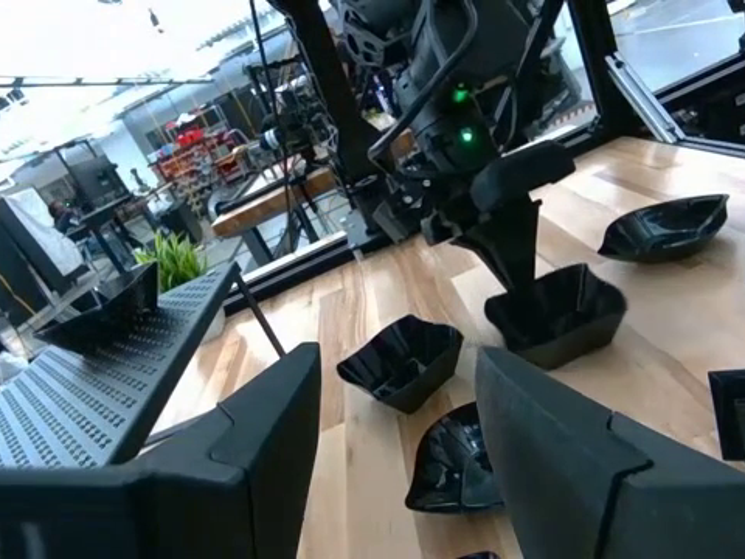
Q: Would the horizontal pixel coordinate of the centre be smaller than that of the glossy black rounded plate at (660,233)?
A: yes
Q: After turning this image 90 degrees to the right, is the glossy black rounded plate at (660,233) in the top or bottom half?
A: bottom
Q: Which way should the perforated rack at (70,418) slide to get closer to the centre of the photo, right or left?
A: right
